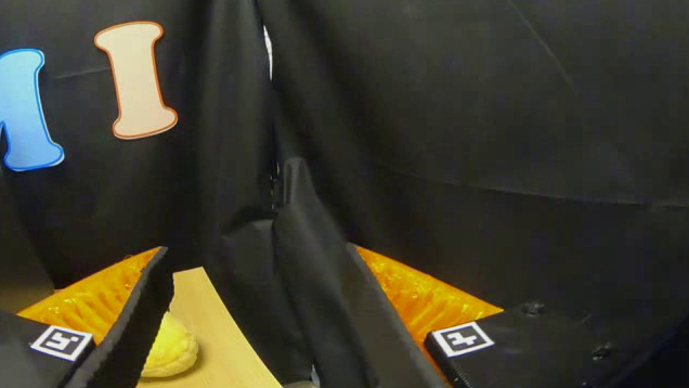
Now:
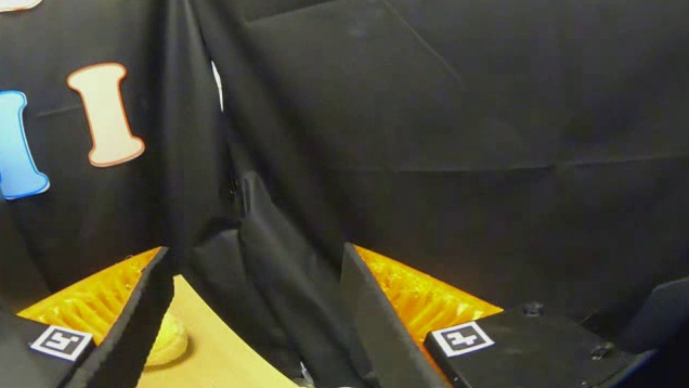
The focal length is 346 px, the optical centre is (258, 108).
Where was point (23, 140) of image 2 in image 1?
[37, 105]
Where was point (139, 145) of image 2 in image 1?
[171, 117]
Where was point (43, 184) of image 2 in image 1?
[57, 156]
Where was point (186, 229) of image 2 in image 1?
[216, 215]
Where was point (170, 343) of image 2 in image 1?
[179, 357]
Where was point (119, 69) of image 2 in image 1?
[155, 29]
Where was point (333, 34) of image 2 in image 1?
[417, 7]
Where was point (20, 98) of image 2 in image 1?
[37, 57]
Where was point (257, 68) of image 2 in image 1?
[317, 37]
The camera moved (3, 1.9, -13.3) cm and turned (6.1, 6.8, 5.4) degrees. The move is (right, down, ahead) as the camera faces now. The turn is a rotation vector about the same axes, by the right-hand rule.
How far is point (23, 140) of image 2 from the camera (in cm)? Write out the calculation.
Match in image 1: (37, 105)
Lens distortion: too large to triangulate
Depth ≈ 72.2 cm
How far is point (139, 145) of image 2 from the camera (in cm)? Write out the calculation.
Match in image 1: (171, 117)
Lens distortion: too large to triangulate
Depth ≈ 93.8 cm
